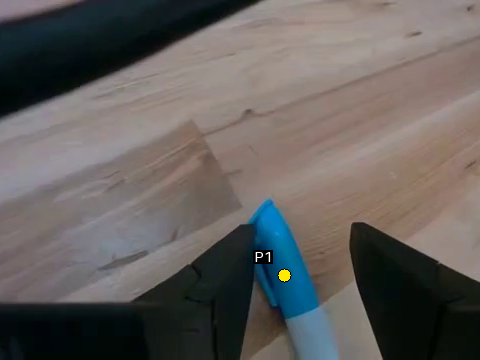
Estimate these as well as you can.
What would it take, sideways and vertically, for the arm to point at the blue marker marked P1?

0.7cm left and 0.7cm down

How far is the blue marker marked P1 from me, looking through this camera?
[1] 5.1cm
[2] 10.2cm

2

